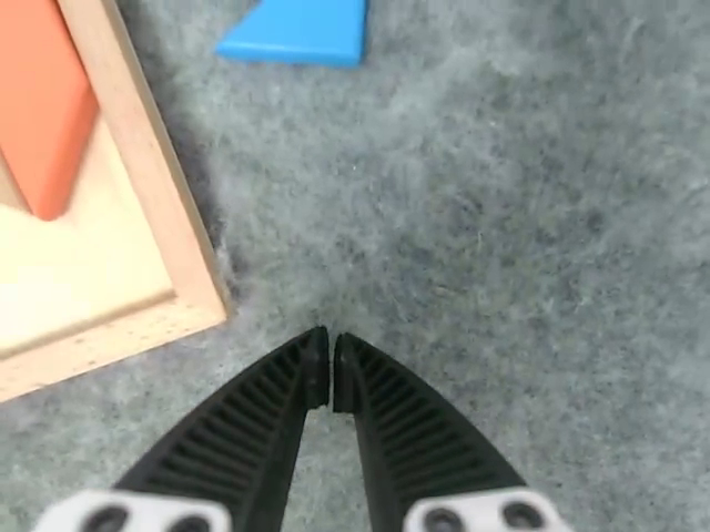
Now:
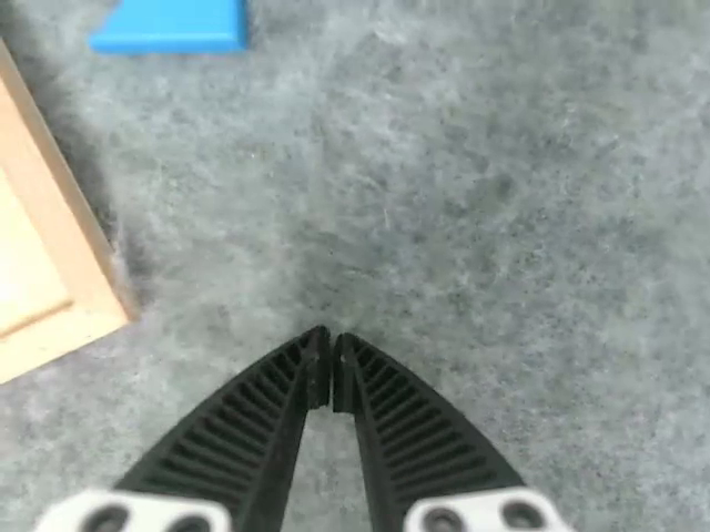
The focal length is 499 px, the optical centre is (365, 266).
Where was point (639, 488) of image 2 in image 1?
[688, 519]
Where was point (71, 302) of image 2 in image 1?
[174, 294]
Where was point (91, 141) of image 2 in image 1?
[202, 140]
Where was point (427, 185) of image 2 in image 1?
[520, 211]
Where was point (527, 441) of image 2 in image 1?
[587, 466]
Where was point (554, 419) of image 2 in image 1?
[615, 447]
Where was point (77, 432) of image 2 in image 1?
[159, 416]
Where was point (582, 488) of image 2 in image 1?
[634, 514]
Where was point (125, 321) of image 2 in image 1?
[223, 317]
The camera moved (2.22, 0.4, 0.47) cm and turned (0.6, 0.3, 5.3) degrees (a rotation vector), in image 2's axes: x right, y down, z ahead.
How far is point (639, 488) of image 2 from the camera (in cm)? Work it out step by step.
Match in image 1: (688, 519)
Lens distortion: small
With the camera's turn undone = (688, 519) rotated by (-0.6, -0.3, -5.3) degrees = (708, 494)
Parallax in x = 708 - 639 = 69 px
Pixels from centre = 708 - 365 = 343 px
Depth = (focal length · move right - pixels from centre · move ahead) / parallax = (499 · 2.22 - 343 · 0.47) / 69 = (1107.78 - 161.21) / 69 = 946.57 / 69 = 13.7 cm
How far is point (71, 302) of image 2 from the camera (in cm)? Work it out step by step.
Match in image 1: (174, 294)
Lens distortion: small
With the camera's turn undone = (174, 294) rotated by (-0.6, -0.3, -5.3) degrees = (175, 317)
Parallax in x = 175 - 71 = 104 px
Pixels from centre = 175 - 365 = -190 px
Depth = (focal length · move right - pixels from centre · move ahead) / parallax = (499 · 2.22 - (-190) · 0.47) / 104 = (1107.78 - (-89.3)) / 104 = 1197.08 / 104 = 11.5 cm
